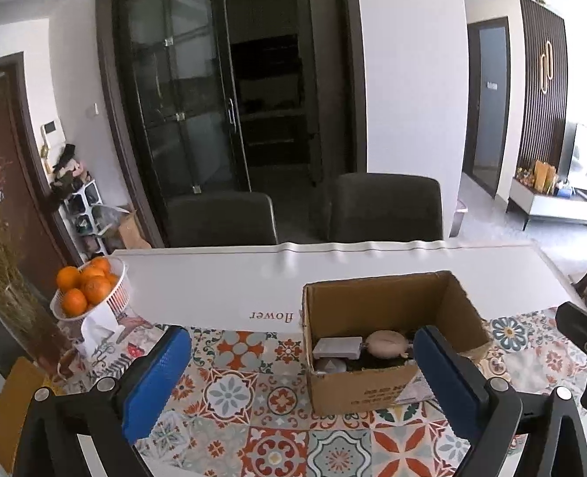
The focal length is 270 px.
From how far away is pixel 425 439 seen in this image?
28.3cm

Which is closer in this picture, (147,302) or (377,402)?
(377,402)

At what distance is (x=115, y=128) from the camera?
139.6 centimetres

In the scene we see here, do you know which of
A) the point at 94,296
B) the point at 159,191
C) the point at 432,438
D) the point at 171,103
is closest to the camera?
the point at 432,438

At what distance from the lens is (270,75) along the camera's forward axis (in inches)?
115.15

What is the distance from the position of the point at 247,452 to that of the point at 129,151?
1867 mm

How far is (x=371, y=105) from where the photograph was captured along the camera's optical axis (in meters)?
1.246

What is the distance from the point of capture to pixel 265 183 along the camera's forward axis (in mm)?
3143

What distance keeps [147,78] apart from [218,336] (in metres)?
1.668

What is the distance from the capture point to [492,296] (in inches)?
19.42

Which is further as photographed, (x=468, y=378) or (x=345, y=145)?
(x=345, y=145)

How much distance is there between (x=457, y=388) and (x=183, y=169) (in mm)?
1876

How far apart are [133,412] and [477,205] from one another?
3.098 meters

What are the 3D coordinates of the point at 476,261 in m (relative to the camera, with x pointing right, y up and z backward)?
(0.489, -0.055, -0.602)

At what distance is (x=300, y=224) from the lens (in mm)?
2271

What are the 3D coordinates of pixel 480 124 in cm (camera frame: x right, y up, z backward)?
(248.9, 157.3, -276.6)

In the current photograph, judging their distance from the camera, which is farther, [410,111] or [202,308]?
[410,111]

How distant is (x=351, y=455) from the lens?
288mm

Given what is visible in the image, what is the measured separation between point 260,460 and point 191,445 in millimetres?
115

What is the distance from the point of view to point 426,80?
1.124m

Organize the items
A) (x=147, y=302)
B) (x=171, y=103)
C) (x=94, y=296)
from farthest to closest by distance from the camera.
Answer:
1. (x=171, y=103)
2. (x=147, y=302)
3. (x=94, y=296)

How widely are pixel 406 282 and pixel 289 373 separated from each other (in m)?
0.248

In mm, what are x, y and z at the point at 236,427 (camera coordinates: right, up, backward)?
(-92, -294, -344)
